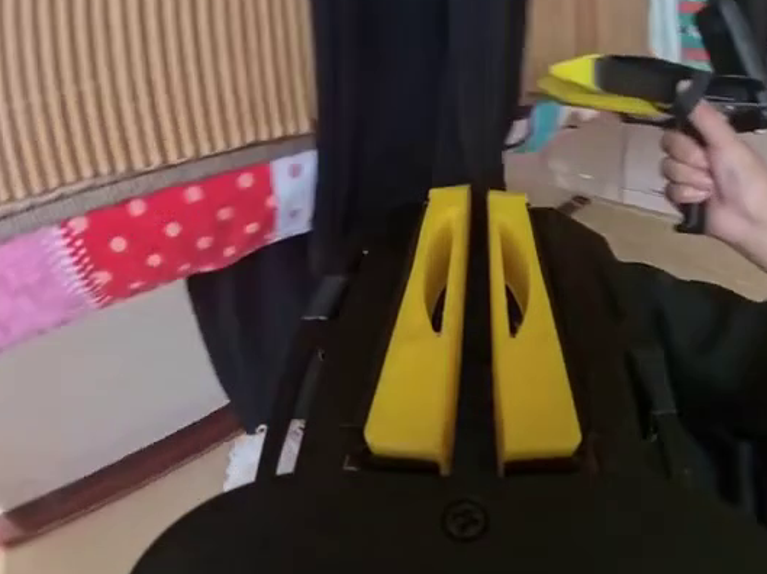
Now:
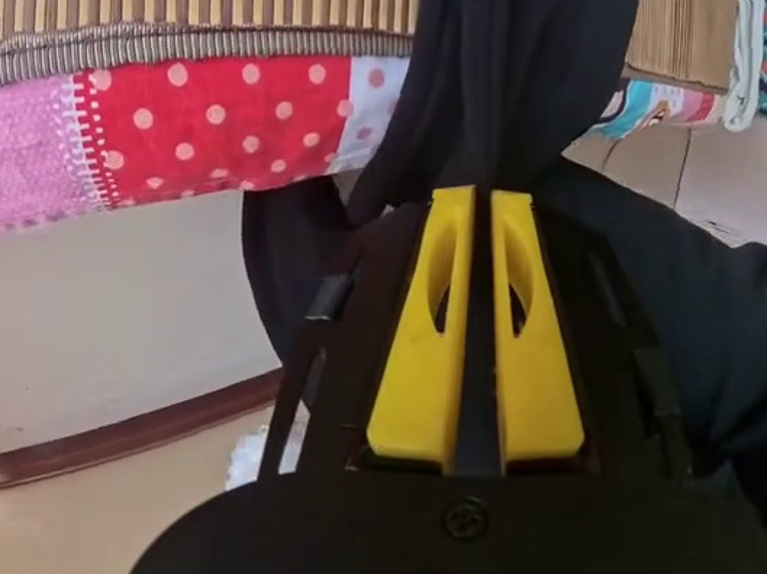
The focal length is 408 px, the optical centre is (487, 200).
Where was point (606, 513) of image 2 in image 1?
on the gripper
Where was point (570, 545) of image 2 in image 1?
on the gripper
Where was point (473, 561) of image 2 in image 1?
on the gripper
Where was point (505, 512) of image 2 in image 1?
on the gripper
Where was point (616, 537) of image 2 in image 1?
on the gripper
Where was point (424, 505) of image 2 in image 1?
on the gripper
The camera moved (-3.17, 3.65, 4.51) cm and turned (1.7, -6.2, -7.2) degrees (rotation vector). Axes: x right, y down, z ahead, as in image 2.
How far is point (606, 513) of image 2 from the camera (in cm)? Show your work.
Match in image 1: it moves with the camera, so can't triangulate
Depth ≈ 4.6 cm
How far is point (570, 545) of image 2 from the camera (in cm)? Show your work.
Match in image 1: it moves with the camera, so can't triangulate
Depth ≈ 4.3 cm
